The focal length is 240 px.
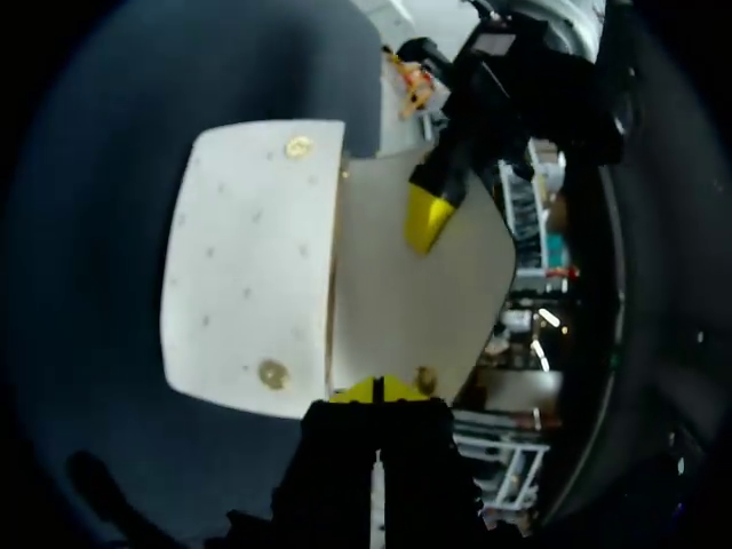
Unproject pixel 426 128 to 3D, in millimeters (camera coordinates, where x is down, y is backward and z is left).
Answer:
(-2223, -2915, -694)

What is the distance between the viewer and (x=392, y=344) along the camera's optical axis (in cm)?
15.9

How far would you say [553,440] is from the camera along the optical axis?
2.08 m

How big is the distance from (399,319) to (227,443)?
241 millimetres

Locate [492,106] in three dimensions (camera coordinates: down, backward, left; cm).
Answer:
(-9.9, -9.7, -6.4)

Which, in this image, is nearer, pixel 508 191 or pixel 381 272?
pixel 381 272

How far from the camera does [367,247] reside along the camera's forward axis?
0.18 meters

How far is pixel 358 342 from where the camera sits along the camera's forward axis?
169mm

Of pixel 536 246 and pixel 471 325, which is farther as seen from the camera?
pixel 536 246

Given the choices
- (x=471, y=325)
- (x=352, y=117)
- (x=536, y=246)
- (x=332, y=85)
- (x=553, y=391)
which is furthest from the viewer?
(x=553, y=391)

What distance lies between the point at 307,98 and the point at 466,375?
407mm

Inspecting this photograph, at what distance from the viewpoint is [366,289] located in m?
0.17

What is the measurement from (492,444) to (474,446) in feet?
0.93

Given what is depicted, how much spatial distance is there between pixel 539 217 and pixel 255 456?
2787 millimetres

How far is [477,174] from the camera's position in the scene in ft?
0.43

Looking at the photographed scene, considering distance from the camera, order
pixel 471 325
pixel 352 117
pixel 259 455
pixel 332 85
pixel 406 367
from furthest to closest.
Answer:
pixel 352 117 → pixel 332 85 → pixel 259 455 → pixel 406 367 → pixel 471 325

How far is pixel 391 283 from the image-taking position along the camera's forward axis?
165 mm

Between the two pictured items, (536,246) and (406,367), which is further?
(536,246)

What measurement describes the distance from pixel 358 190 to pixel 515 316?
3.92 metres

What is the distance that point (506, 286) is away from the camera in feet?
0.37

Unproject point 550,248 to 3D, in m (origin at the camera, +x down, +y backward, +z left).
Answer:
(-0.371, -2.049, -1.803)

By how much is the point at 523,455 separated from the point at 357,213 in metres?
3.72

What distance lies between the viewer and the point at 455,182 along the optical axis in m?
0.12
